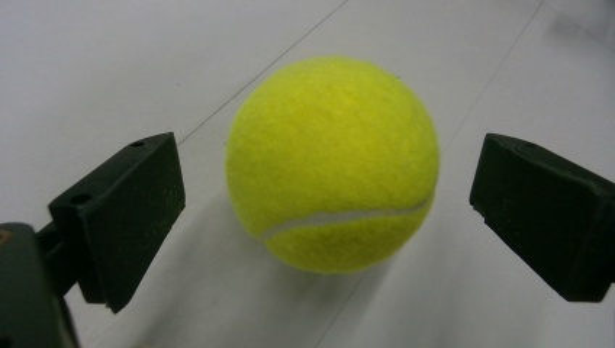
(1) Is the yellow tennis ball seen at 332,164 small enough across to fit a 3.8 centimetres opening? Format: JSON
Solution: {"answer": false}
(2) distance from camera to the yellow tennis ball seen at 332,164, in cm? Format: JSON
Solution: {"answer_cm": 7}
